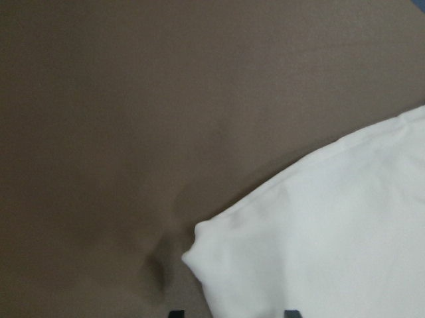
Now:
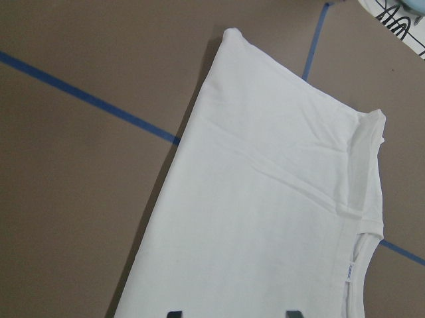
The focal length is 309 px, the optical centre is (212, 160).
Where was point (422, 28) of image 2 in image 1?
out of view
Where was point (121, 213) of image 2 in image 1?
out of view
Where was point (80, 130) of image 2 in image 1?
out of view
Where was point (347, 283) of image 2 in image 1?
out of view
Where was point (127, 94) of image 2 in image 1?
out of view
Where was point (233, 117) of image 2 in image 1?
out of view
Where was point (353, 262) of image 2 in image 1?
out of view
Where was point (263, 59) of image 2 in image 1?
out of view
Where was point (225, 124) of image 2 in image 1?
out of view
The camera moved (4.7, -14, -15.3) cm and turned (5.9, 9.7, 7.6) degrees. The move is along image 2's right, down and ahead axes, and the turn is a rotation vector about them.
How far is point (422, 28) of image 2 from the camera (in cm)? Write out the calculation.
Match in image 1: out of view, so can't triangulate
Depth by eye ≈ 84.7 cm
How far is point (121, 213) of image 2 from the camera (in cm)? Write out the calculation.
Match in image 1: out of view, so can't triangulate
Depth by eye ≈ 33.2 cm
